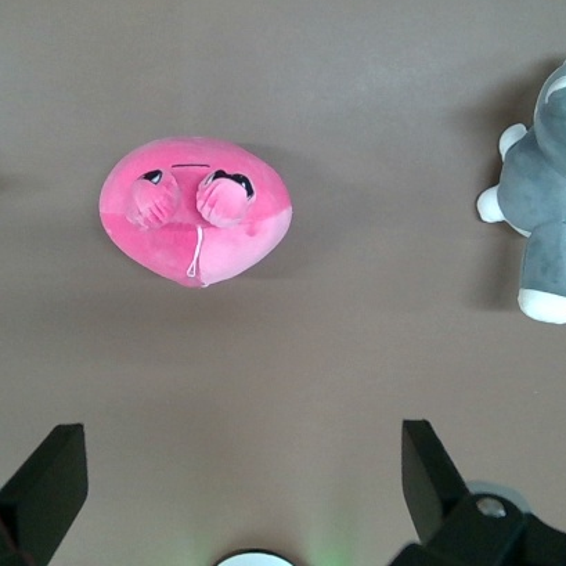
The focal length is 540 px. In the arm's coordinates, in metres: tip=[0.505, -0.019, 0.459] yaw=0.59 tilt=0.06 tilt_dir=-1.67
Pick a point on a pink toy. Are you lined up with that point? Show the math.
Pink toy: at (197, 208)
Going straight down, the gripper lands at: (280, 233)
Error right in the image ≈ -0.068 m
Error up in the image ≈ 0.036 m
Image right, in the arm's axes = (cos(yaw), sin(yaw)) = (cos(0.59), sin(0.59)) = (0.831, 0.556)
Image up, in the arm's axes = (-sin(yaw), cos(yaw)) = (-0.556, 0.831)
Move = error right · image right + error up · image up = -0.068 · (0.831, 0.556) + 0.036 · (-0.556, 0.831) = (-0.077, -0.008) m
New position = tip + move = (0.505, -0.019) + (-0.077, -0.008) = (0.428, -0.027) m
Distance to move = √((-0.077)² + (-0.008)²) = 0.077 m
Lined up (within 0.02 m)? 0.077 ≥ 0.02, so no
